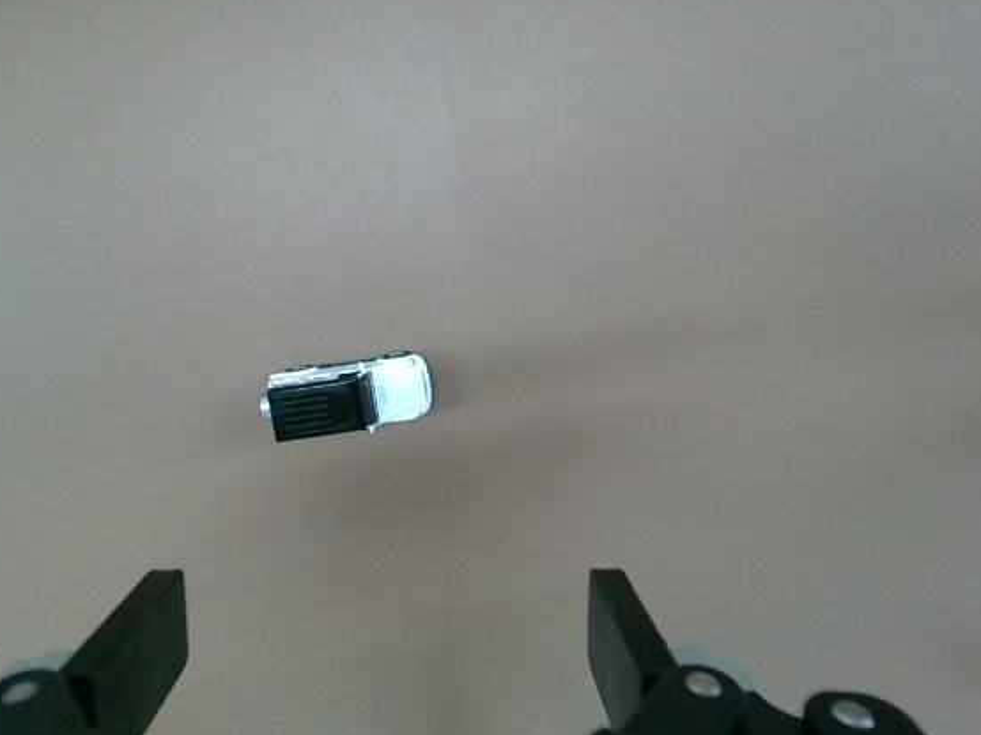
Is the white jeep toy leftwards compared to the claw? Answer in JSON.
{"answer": true}
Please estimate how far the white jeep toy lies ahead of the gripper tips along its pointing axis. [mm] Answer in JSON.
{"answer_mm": 354}
